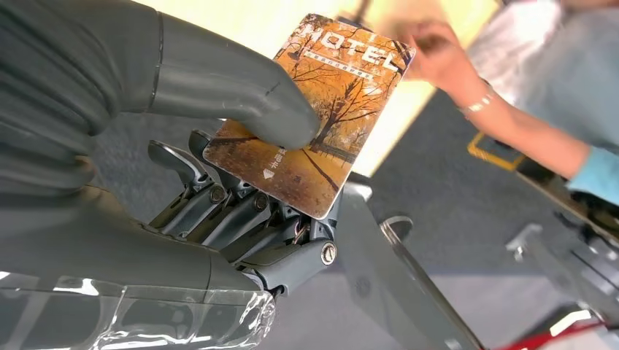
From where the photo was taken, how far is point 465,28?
0.42 meters

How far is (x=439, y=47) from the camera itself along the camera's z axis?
382 millimetres

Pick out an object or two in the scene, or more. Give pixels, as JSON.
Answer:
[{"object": "card", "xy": [341, 109]}]

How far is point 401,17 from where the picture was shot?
38.0cm

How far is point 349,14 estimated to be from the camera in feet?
1.16

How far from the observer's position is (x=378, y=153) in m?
0.53

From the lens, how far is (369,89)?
5.27 inches

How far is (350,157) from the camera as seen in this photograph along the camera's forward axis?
4.93 inches

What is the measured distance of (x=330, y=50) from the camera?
143mm

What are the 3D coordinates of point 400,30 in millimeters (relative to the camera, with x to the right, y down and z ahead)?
(115, -186, 392)
